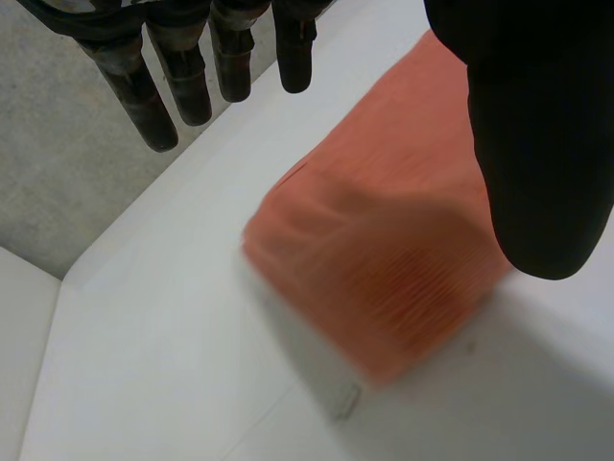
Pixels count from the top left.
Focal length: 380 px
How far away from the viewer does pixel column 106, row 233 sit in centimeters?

Approx. 61.3 centimetres.

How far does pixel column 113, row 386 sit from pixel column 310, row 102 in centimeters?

Approx. 34.3 centimetres.

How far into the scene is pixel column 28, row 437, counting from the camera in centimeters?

Approx. 33.4 centimetres.

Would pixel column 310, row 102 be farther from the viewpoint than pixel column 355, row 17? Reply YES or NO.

NO.

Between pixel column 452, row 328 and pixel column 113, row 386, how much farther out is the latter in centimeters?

Approx. 14.1 centimetres.

